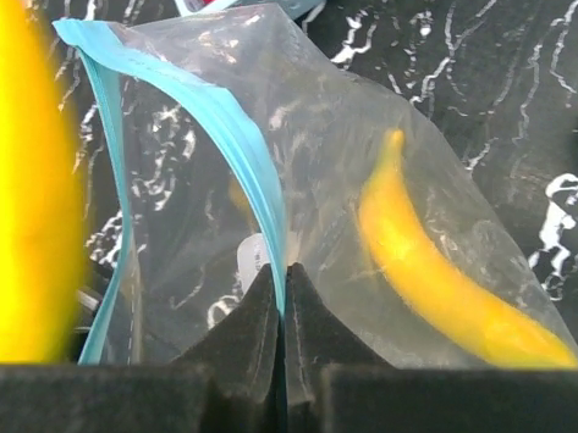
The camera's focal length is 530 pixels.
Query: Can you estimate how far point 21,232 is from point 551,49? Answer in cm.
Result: Approx. 35.9 cm.
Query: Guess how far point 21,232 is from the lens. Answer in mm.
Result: Approx. 94 mm.
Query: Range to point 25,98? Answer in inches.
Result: Approx. 3.7 in.
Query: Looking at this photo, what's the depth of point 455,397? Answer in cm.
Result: Approx. 3.4 cm.
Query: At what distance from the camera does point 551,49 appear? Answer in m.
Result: Approx. 0.350 m.
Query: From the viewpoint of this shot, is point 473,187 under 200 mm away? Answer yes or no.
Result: No.
